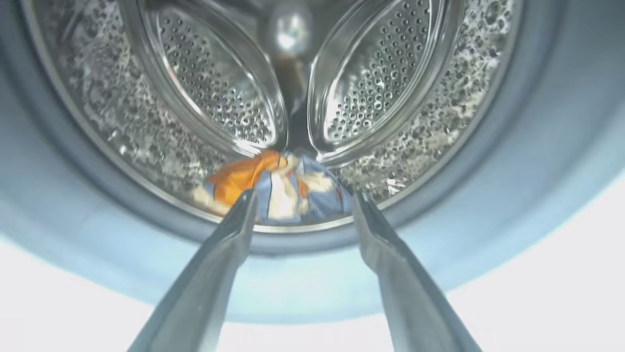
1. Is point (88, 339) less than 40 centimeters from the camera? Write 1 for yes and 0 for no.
1
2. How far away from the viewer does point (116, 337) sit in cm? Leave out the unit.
18.8
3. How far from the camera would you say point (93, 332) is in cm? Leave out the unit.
18.3
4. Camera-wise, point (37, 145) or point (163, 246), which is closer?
point (37, 145)
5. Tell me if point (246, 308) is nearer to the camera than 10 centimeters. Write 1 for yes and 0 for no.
0
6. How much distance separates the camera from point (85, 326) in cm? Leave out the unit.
17.9
